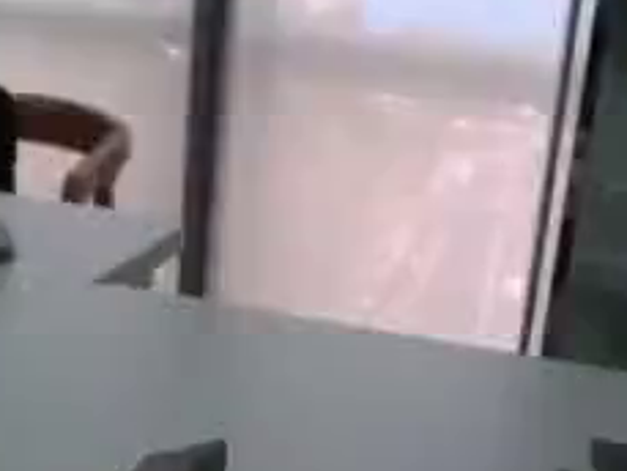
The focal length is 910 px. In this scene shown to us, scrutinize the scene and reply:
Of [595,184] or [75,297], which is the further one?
[595,184]

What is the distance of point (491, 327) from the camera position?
5.727ft

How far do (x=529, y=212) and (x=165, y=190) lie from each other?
752 millimetres

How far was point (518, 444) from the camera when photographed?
1.555 ft

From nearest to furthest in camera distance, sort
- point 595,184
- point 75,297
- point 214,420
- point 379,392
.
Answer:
point 214,420 → point 379,392 → point 75,297 → point 595,184

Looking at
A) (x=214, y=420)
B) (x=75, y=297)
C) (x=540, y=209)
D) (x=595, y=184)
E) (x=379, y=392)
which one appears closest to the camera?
(x=214, y=420)

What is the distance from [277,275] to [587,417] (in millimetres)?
1371

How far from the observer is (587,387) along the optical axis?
1.820ft

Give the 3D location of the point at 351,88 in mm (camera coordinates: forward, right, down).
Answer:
(1742, 76, -282)

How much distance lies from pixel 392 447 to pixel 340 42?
1.355m

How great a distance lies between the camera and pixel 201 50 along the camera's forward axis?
179.5cm

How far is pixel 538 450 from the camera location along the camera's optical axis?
0.469 m

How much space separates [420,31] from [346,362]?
1.218 meters

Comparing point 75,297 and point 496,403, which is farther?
point 75,297

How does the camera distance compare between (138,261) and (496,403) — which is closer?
(496,403)

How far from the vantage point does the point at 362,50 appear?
1.719m

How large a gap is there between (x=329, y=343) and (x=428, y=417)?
0.109 m

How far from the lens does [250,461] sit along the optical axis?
440 mm

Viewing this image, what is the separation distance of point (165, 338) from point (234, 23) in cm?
130.0

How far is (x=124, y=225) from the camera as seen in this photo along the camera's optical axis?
2.701 ft

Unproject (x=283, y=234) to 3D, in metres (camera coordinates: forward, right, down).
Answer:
(1.844, -0.059, -0.003)

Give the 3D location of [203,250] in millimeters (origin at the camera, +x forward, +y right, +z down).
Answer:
(1889, -224, 31)

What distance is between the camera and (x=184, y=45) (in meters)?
1.835
